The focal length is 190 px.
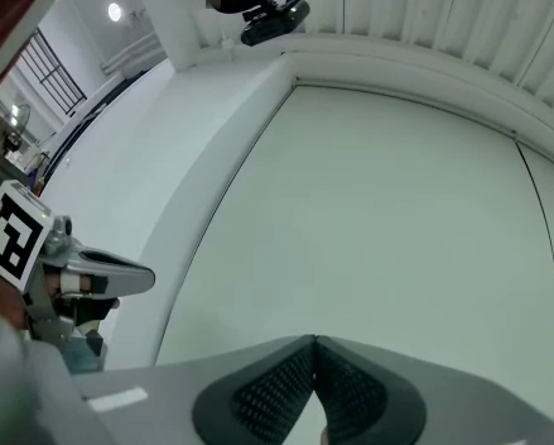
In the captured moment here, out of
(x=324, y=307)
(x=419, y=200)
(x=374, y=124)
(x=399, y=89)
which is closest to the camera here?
(x=324, y=307)

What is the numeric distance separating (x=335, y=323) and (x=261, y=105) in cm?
115.4

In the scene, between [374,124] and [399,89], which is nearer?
[374,124]

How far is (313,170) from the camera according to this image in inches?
33.45

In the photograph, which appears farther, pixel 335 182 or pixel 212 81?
pixel 212 81

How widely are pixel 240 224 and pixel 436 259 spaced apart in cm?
77.5

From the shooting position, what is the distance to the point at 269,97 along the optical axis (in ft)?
3.58

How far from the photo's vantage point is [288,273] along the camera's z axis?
2.110 feet

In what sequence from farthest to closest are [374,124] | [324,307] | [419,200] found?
[374,124]
[419,200]
[324,307]

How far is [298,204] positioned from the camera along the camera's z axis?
2.541 ft

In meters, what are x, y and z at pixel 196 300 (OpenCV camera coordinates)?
(-0.314, 0.284, 0.677)

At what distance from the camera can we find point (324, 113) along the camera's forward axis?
1.07 meters

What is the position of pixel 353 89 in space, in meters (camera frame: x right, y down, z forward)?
(0.506, -0.976, 1.167)

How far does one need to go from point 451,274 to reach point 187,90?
1.86 meters

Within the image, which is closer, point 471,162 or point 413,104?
point 471,162

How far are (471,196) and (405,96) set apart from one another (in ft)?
2.87

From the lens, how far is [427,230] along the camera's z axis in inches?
23.22

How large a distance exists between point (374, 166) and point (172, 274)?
3.199 feet

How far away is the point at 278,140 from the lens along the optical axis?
1.01 m

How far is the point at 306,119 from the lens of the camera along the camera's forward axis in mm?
1064

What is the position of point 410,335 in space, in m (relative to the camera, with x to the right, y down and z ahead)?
(0.413, 0.355, 0.440)

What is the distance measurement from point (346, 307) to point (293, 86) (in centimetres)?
152.7

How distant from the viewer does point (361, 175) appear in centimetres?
78.0
